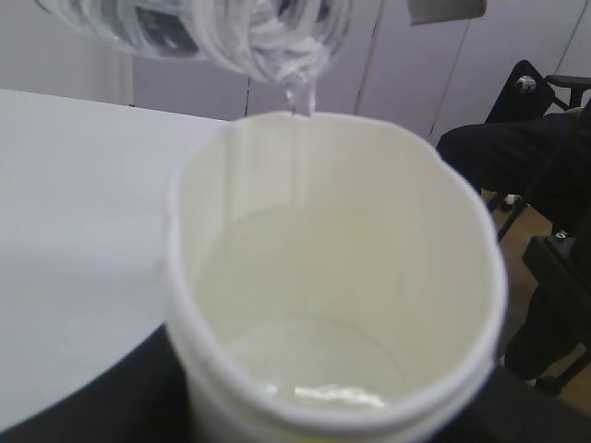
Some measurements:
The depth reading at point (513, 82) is 1.330 m.
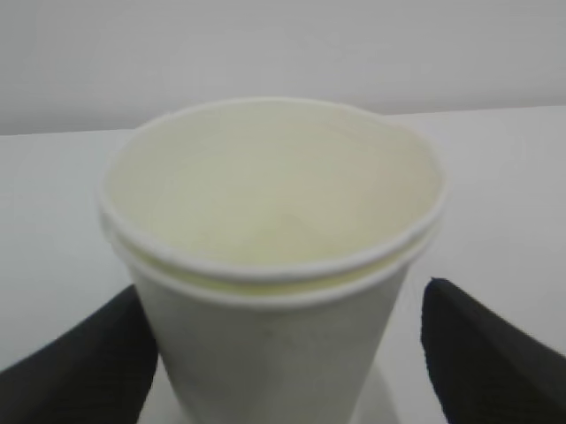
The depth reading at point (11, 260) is 0.186 m.
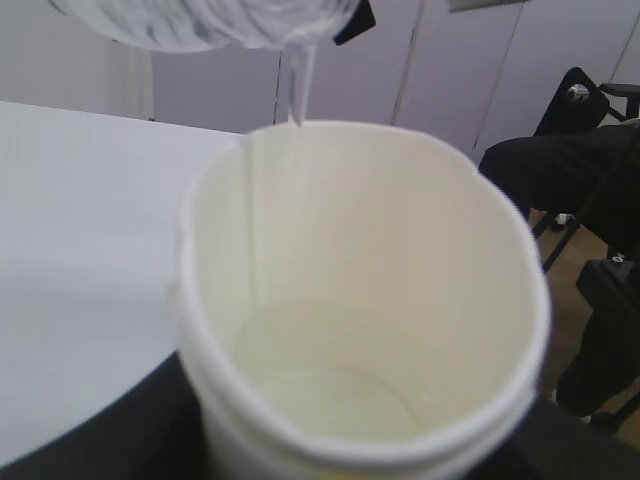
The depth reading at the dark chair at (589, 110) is 1.370 m.
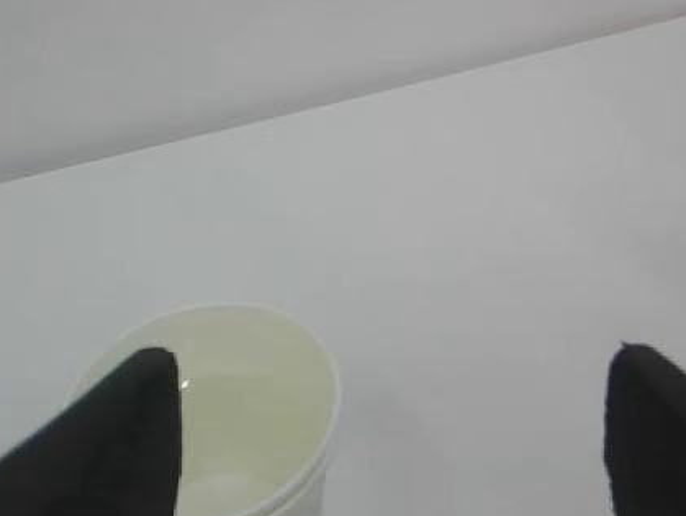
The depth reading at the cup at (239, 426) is 0.255 m.
